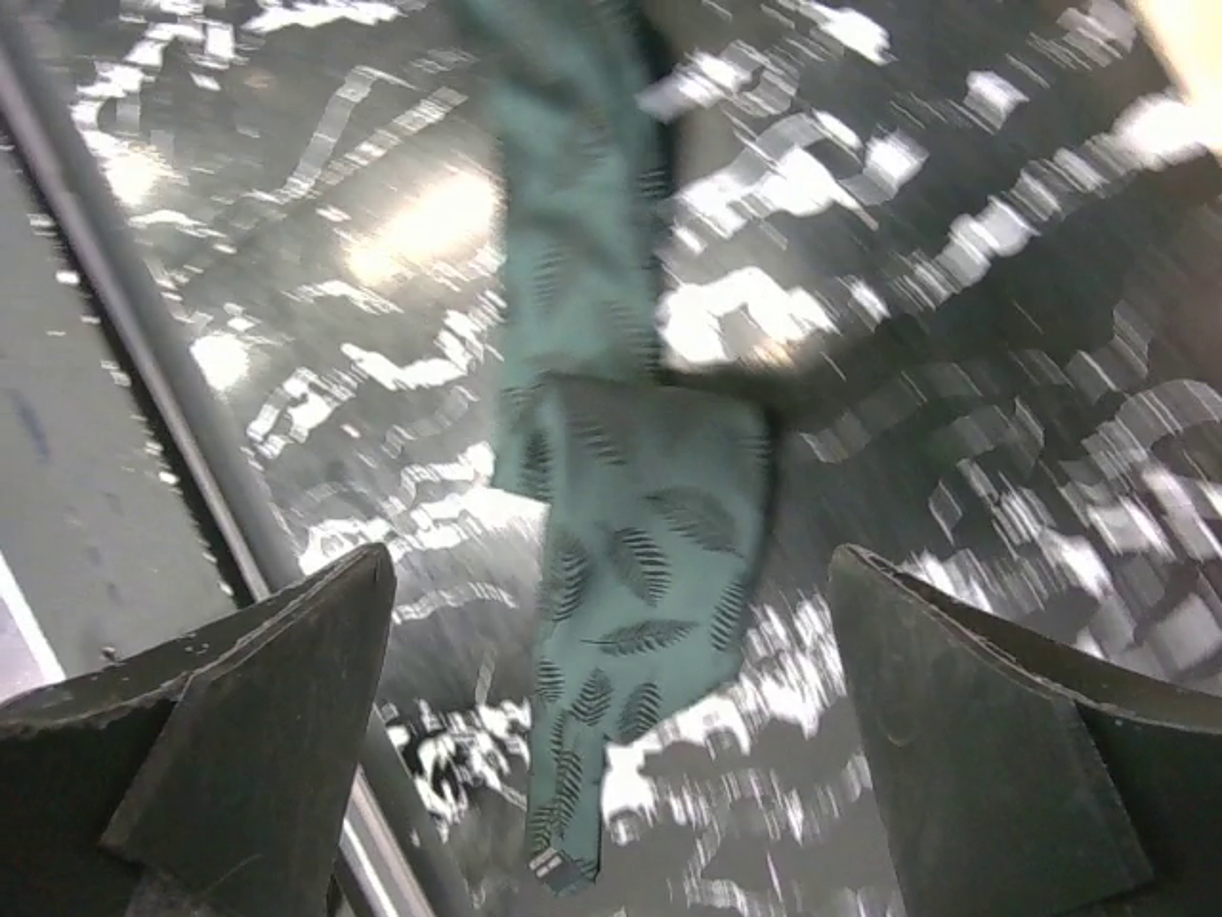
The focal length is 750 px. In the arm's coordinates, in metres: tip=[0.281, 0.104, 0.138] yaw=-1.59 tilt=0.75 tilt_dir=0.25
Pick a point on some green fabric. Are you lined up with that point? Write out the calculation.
Green fabric: pixel (652, 469)
Going straight down, the gripper lands at: (689, 477)
Offset right in the picture ≈ -0.012 m
Offset up in the picture ≈ 0.003 m
Picture right, in the arm's axes = (cos(yaw), sin(yaw)) = (cos(-1.59), sin(-1.59)) = (-0.019, -1.000)
Picture up, in the arm's axes = (-sin(yaw), cos(yaw)) = (1.000, -0.019)
Move = offset right × picture right + offset up × picture up = -0.012 × (-0.019, -1.000) + 0.003 × (1.000, -0.019) = (0.003, 0.012) m
Target = tip + move = (0.281, 0.104) + (0.003, 0.012) = (0.284, 0.116) m
Distance to move = √(0.003² + 0.012²) = 0.012 m
Lined up (within 0.02 m)? 0.012 < 0.02, so yes
